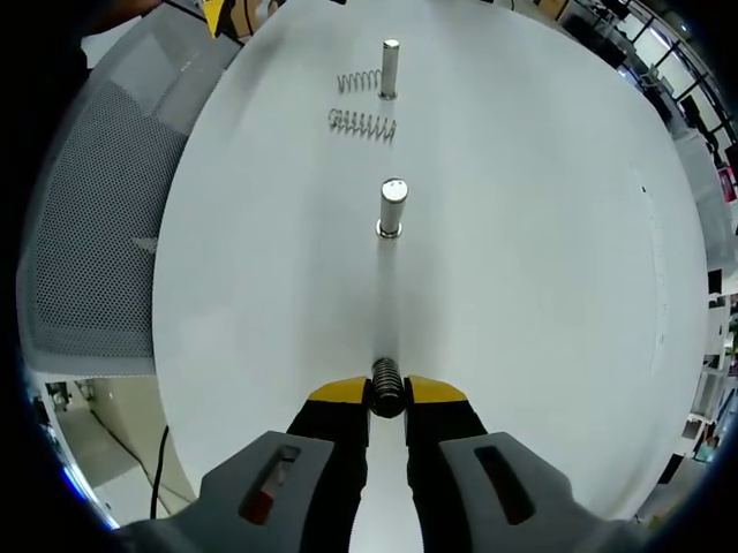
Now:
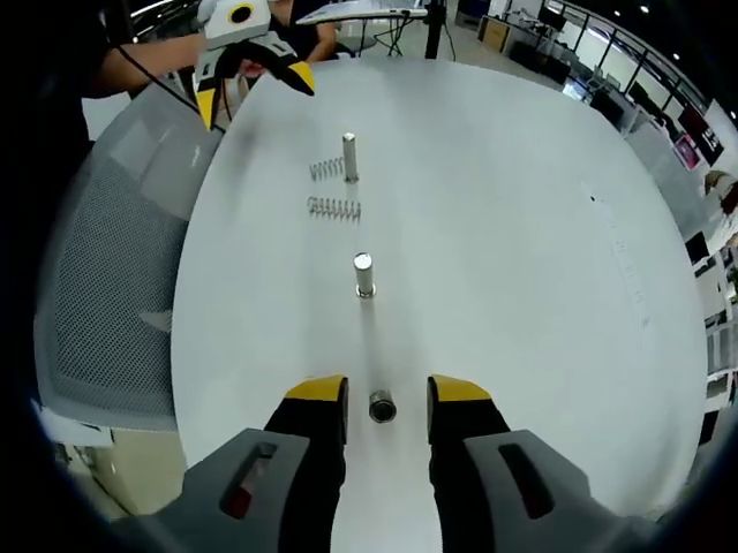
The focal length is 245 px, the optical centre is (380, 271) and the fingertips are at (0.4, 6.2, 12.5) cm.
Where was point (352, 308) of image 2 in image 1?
[369, 247]
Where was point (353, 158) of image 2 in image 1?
[393, 70]
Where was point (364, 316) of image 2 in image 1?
[383, 261]
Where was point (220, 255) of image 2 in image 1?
[217, 172]
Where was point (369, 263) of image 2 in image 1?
[403, 194]
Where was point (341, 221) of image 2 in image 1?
[368, 140]
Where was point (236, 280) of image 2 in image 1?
[232, 202]
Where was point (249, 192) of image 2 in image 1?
[262, 104]
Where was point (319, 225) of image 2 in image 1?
[342, 142]
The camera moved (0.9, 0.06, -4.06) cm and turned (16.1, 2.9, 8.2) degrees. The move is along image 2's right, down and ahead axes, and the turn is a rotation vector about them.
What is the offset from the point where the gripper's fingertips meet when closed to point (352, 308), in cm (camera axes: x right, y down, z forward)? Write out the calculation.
In image 1: (369, 247)
Lens distortion: small
Without the rotation = (369, 247) rotated by (-16.1, -2.9, -8.2) degrees = (358, 319)
Disparity in y = 319 - 308 = 11 px
Pixels from centre = 319 - 271 = 48 px
Depth = (focal length * move down - pixels from centre * move ahead) / disparity = (245 * 0.06 - 48 * (-4.06)) / 11 = (14.7 - (-194.88)) / 11 = 209.58 / 11 = 19.1 cm
Right of the camera = (x - centre x) * depth / focal length = (352 - 380) * 19.1 / 245 = -2.2 cm
Down from the camera = (y - centre y) * depth / focal length = (308 - 271) * 19.1 / 245 = 2.9 cm
Offset = (right, down, depth) - fingertips = (-2.2, 2.9, 19.1) - (0.4, 6.2, 12.5) = (-2.6, -3.3, 6.6) cm
Between the fingers? no
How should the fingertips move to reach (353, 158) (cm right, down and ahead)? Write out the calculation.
In image 1: (393, 70)
Lens distortion: too large to triangulate
Estimated depth ≈ 22.2 cm
Right of the camera ≈ -2.7 cm
Down from the camera ≈ -11.2 cm
Offset = (right, down, depth) - fingertips = (-2.7, -11.2, 22.2) - (0.4, 6.2, 12.5) = (-3.1, -17.4, 9.7) cm
Between the fingers? no
